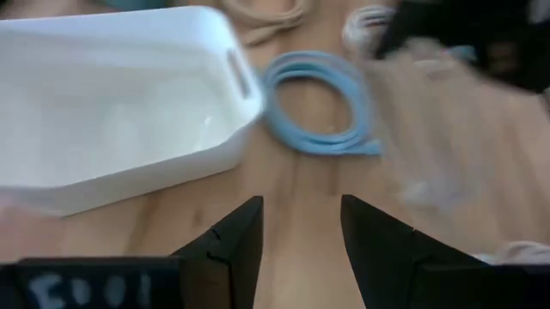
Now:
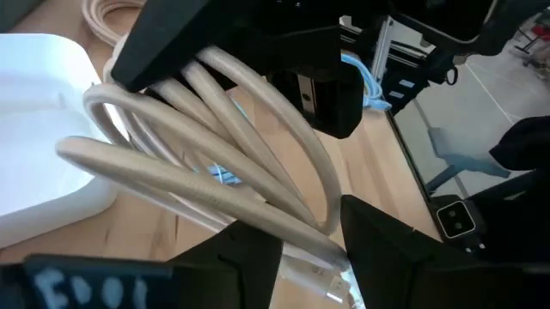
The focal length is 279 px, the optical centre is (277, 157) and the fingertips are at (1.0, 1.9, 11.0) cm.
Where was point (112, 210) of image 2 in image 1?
[240, 168]
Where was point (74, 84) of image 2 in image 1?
[216, 53]
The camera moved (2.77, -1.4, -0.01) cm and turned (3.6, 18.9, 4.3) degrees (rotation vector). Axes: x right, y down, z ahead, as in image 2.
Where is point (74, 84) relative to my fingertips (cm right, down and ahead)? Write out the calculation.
In image 1: (216, 53)
Lens distortion: small, but the parallax is too slight for a reliable depth
Depth ≈ 25.5 cm
Right of the camera ≈ -18.8 cm
Down from the camera ≈ -6.8 cm
Offset = (right, down, depth) - fingertips = (-18.8, -6.8, 25.5) - (1.0, 1.9, 11.0) = (-19.8, -8.7, 14.5) cm
Is that point where the fingertips would close? no
